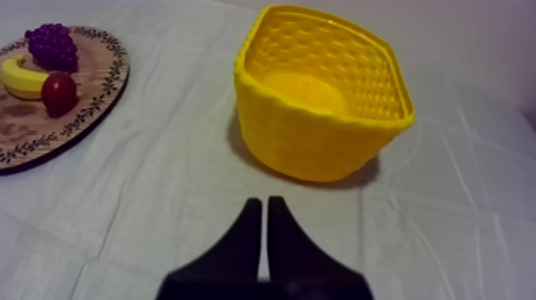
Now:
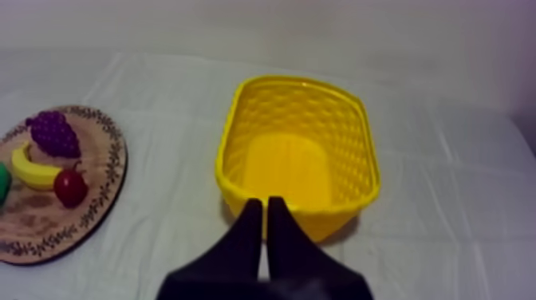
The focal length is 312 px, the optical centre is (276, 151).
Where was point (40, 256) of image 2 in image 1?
[8, 163]
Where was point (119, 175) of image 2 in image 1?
[117, 88]
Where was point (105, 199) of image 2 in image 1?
[96, 110]
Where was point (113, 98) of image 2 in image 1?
[122, 25]
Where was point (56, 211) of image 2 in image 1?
[38, 120]
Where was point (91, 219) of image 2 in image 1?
[75, 128]
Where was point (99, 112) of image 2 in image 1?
[105, 33]
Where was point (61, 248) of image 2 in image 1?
[34, 156]
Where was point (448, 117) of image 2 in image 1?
[464, 96]
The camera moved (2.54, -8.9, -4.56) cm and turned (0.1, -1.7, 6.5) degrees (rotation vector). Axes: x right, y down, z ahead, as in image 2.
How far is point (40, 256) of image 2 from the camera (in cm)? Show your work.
Match in image 1: (8, 163)
Lens distortion: too large to triangulate
Depth by eye: about 29.4 cm
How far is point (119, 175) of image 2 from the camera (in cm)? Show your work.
Match in image 1: (117, 88)
Lens distortion: too large to triangulate
Depth by eye: about 39.4 cm
